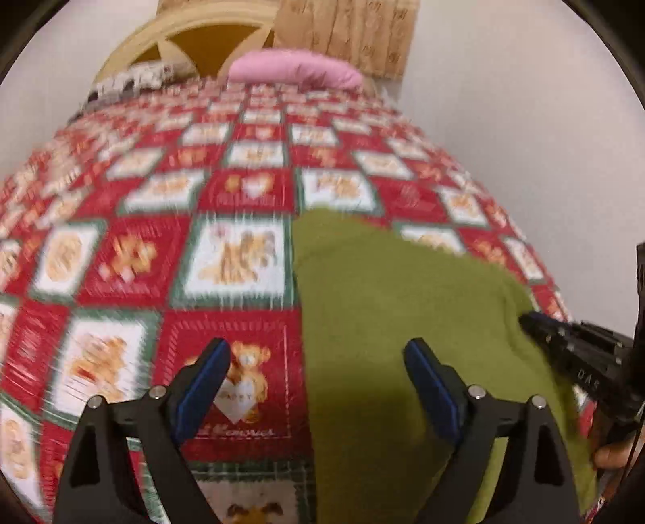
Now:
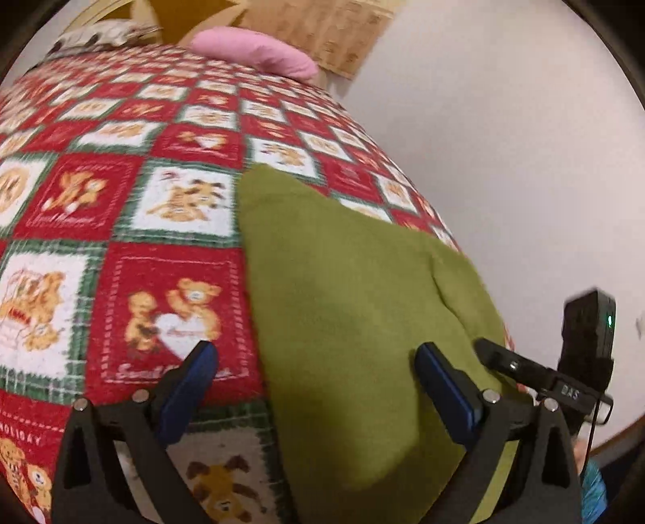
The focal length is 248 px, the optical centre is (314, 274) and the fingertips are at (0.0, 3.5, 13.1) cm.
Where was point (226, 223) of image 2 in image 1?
[278, 280]
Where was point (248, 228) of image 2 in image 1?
[301, 283]
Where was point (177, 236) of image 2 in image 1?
[230, 299]
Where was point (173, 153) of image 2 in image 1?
[221, 206]
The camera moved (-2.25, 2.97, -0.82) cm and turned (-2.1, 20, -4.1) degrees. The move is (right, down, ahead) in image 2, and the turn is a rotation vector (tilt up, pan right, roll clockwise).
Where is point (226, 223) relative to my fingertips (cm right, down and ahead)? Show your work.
Match in image 1: (278, 280)
Lens distortion: too large to triangulate
Depth by eye ≈ 16.5 cm
Right of the camera ≈ -6.2 cm
Down from the camera ≈ -3.7 cm
From the fingertips = (right, down, depth) - fingertips = (-6.2, -3.7, 16.5) - (0.0, 3.5, 13.1) = (-6.2, -7.2, 3.4) cm
If I closed now, would that point be between the fingertips? no
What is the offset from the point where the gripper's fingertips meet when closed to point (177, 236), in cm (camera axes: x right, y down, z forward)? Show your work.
Match in image 1: (230, 299)
Lens distortion: too large to triangulate
Depth by eye ≈ 13.8 cm
Right of the camera ≈ -8.6 cm
Down from the camera ≈ -2.4 cm
From the fingertips = (right, down, depth) - fingertips = (-8.6, -2.4, 13.8) - (0.0, 3.5, 13.1) = (-8.6, -5.9, 0.7) cm
If I closed now, would that point be between the fingertips? no
